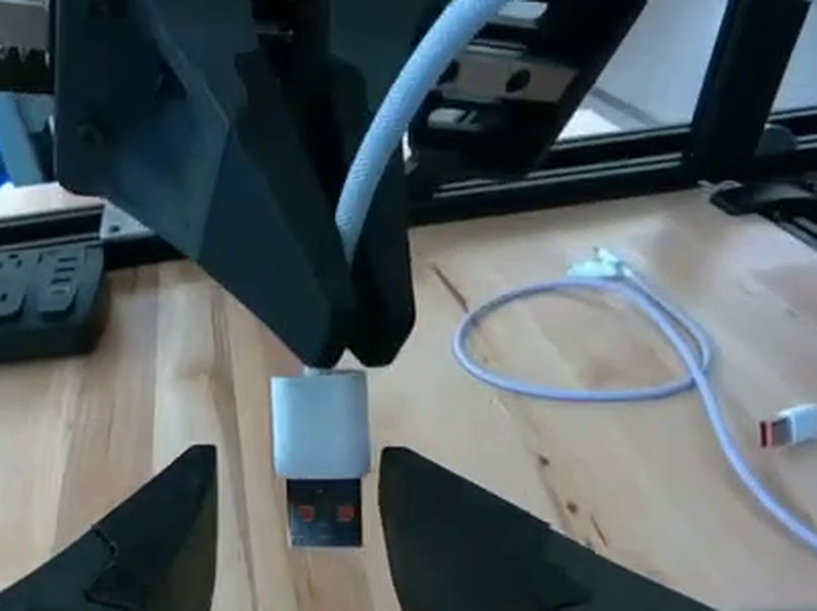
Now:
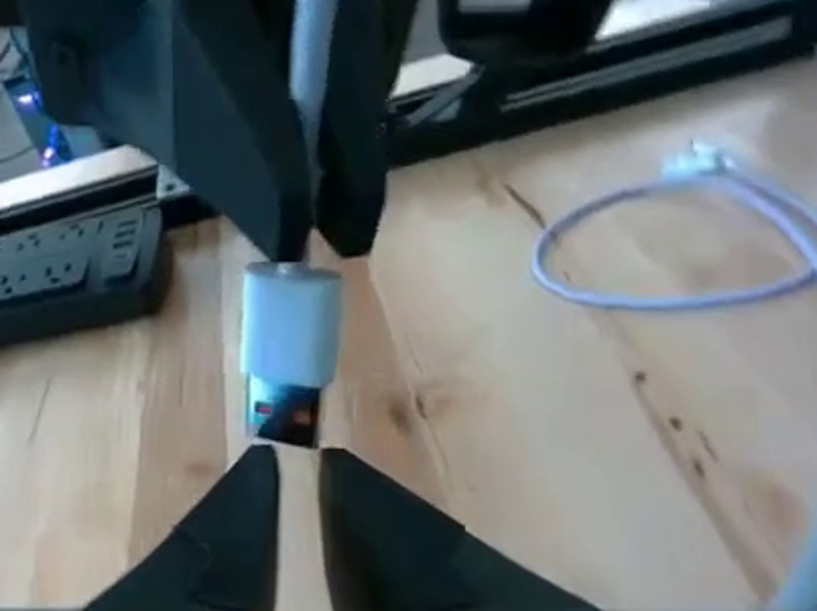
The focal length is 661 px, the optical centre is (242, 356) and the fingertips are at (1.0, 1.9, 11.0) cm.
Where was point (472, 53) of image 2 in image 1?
[429, 157]
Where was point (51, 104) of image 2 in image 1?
[68, 174]
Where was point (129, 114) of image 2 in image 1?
[150, 199]
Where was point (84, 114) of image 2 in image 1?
[98, 187]
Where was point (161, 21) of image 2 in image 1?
[203, 127]
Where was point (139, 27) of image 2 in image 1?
[163, 116]
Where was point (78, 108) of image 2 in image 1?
[94, 181]
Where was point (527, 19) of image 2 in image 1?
[482, 139]
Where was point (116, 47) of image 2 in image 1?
[139, 131]
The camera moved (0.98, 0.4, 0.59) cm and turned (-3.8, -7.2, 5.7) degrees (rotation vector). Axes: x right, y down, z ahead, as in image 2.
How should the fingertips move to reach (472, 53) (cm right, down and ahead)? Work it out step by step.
In image 1: (429, 157)
Lens distortion: small
Without the rotation = (429, 157) rotated by (3.8, 7.2, -5.7) degrees = (503, 75)
Parallax in x = 503 − 472 = 31 px
Pixels from centre = 503 − 242 = 261 px
Depth = (focal length × move right − pixels from centre × move ahead) / parallax = (661 × 0.98 − 261 × 0.59) / 31 = (647.78 − 153.99) / 31 = 493.79 / 31 = 15.9 cm
Right of the camera = (x − centre x) × depth / focal length = (472 − 242) × 15.9 / 661 = 5.5 cm
Down from the camera = (y − centre y) × depth / focal length = (53 − 356) × 15.9 / 661 = -7.3 cm
Offset = (right, down, depth) − fingertips = (5.5, -7.3, 15.9) − (1.0, 1.9, 11.0) = (4.5, -9.2, 4.9) cm
Would the fingertips close on that exact spot? no
